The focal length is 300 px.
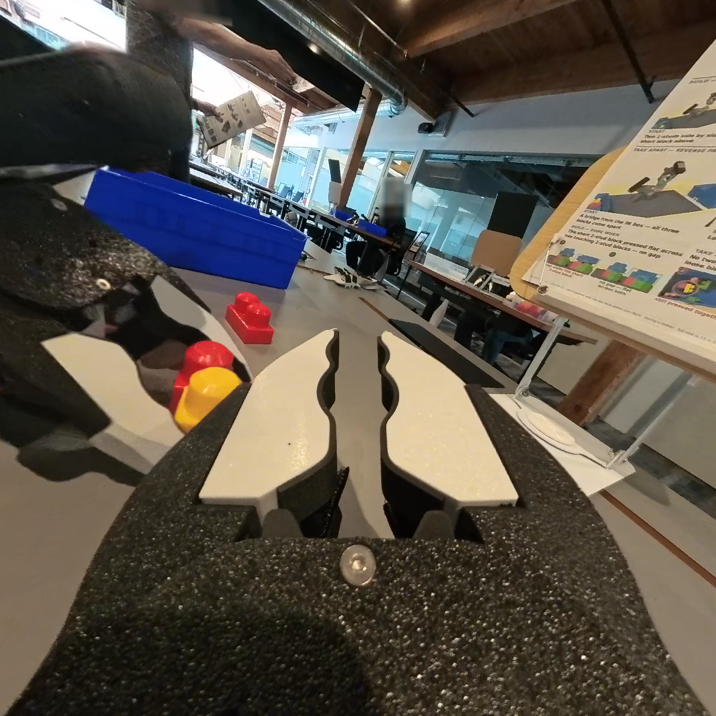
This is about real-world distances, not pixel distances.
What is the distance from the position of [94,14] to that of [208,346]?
306.45 inches

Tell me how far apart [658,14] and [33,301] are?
193.50 inches

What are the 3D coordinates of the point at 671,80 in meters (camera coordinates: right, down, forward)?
(2.977, -2.637, 2.857)

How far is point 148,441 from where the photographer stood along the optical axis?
0.133 m

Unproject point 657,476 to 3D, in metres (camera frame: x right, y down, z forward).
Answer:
(2.303, 0.910, 2.309)

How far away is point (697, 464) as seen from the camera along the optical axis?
8.494 feet

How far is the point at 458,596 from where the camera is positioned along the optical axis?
4.5 cm

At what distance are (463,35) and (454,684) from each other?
16.584 feet

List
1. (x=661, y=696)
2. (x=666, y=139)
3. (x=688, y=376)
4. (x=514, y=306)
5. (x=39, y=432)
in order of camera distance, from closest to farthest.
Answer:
(x=661, y=696), (x=39, y=432), (x=666, y=139), (x=514, y=306), (x=688, y=376)

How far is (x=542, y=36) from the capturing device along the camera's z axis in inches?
134.63

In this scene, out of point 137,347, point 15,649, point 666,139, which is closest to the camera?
point 15,649

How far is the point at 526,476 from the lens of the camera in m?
0.066

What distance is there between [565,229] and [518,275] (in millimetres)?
80

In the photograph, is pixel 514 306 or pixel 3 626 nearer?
pixel 3 626

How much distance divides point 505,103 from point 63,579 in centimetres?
594.3

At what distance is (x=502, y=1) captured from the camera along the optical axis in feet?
9.614

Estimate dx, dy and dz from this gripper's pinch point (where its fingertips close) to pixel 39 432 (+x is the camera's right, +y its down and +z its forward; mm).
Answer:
(-168, 49, 16)

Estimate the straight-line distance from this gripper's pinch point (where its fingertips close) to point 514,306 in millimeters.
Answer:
1875

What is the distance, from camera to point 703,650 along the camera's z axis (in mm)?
193

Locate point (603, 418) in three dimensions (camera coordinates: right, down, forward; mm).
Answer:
(2500, 621, 3059)

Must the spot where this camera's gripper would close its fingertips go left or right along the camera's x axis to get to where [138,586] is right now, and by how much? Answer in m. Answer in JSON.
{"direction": "left", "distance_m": 0.035}

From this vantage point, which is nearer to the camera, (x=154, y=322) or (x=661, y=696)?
(x=661, y=696)

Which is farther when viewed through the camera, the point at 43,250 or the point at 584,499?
the point at 43,250

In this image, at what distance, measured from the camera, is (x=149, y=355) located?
20.3cm

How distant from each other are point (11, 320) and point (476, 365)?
1.952ft

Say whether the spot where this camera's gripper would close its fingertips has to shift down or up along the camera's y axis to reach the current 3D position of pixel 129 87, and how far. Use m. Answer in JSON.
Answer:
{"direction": "up", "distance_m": 0.072}

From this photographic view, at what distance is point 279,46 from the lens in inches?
156.54
